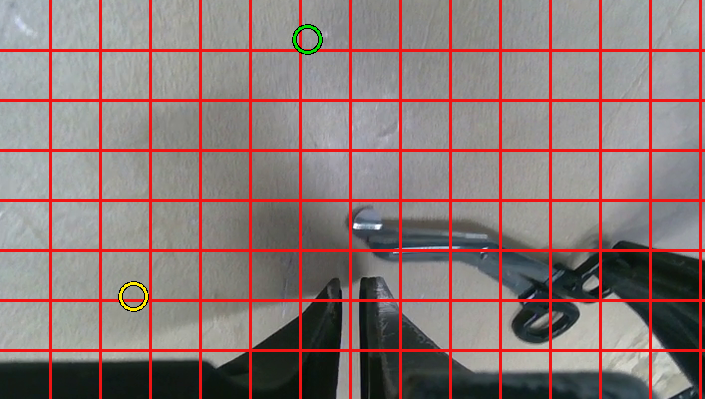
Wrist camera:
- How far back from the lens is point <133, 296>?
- 12.8 cm
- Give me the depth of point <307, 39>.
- 11.0 cm
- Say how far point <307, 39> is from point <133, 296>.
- 8.9 cm
